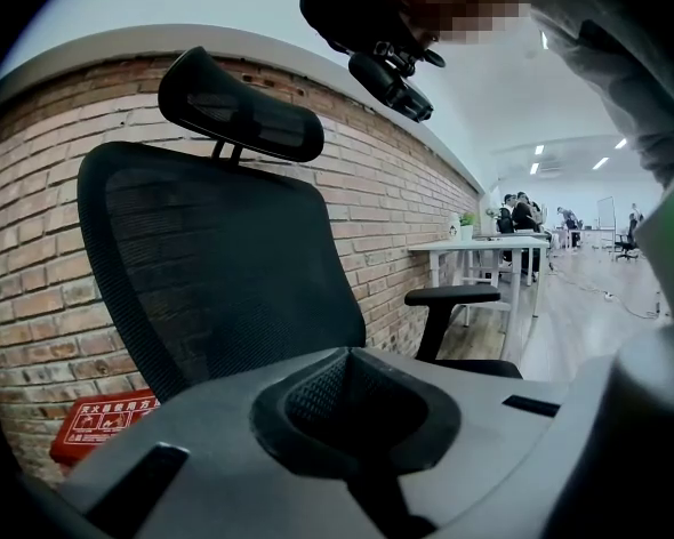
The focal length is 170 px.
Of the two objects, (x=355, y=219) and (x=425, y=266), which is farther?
(x=425, y=266)

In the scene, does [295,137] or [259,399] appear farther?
[295,137]

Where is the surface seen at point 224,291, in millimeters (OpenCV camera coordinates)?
(-174, 35, 241)

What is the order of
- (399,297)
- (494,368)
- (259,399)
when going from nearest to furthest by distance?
1. (259,399)
2. (494,368)
3. (399,297)

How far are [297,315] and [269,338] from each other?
3.10 inches

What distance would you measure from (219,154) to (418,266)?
1077 millimetres

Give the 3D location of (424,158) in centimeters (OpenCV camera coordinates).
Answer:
(66.8, -86.5, 108.6)

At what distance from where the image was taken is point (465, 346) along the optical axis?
42.18 inches

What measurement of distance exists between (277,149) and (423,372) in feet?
1.52

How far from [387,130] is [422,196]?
489 millimetres

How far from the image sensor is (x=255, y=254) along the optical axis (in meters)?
0.31

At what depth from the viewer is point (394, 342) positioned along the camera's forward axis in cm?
87.5

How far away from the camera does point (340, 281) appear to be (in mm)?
479

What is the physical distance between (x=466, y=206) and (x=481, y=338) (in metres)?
1.76

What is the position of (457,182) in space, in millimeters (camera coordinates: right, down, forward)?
(1446, -1057, 1652)

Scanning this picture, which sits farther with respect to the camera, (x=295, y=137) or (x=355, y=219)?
(x=355, y=219)

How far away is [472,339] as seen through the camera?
1.12m

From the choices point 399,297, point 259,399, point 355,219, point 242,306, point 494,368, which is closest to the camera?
point 259,399

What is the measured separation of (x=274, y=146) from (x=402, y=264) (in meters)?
0.79

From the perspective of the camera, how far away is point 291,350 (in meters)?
0.29

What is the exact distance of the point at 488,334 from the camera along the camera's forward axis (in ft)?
3.64

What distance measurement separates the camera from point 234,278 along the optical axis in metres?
0.26

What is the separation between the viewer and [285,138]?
1.106 ft
